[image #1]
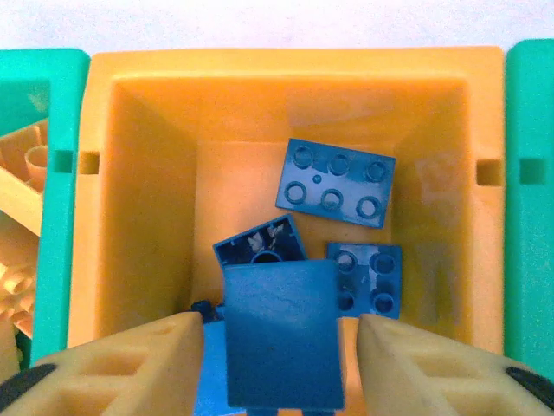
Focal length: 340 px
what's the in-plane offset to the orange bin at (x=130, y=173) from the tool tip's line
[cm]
4.9 cm left, 3.3 cm up

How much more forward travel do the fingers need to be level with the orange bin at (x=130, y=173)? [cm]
3.5 cm

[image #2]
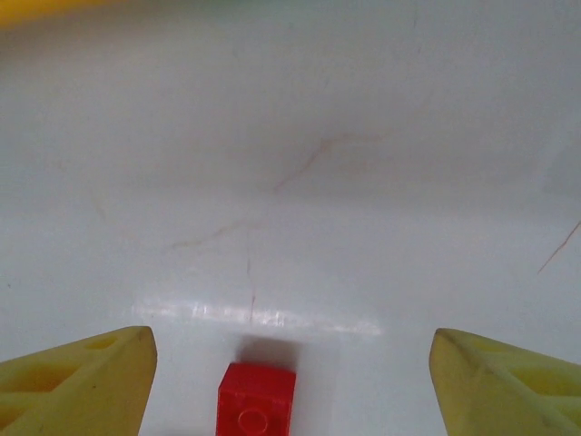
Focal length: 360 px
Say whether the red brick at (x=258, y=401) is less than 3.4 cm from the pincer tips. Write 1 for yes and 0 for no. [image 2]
0

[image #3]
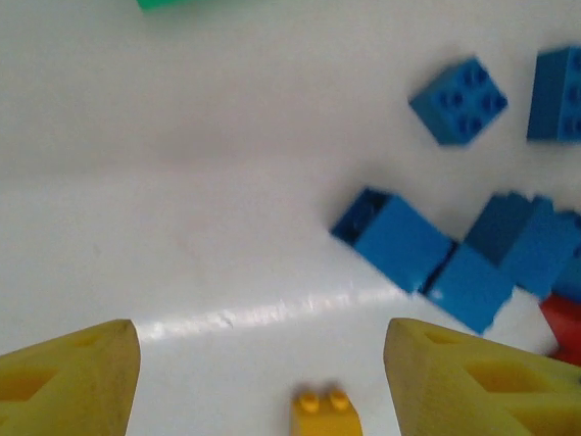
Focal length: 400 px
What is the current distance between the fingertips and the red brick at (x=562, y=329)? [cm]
22.1 cm

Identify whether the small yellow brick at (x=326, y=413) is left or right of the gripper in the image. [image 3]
right

